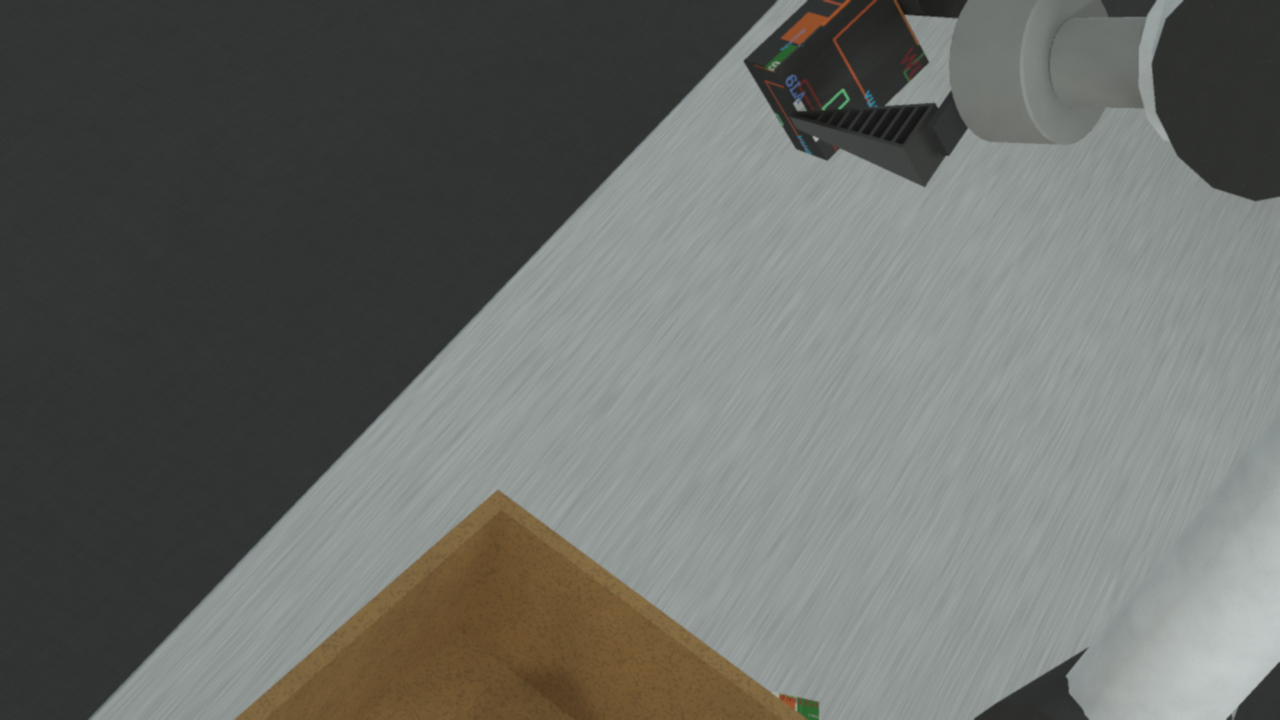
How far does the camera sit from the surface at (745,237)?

1.62 m

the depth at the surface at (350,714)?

1.18 m

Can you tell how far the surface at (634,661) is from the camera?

1.19 m

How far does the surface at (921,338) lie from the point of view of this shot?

1.59 m

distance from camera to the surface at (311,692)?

1.09 m

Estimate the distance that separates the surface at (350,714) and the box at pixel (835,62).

0.46 m

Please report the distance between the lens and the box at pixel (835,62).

1.15 m

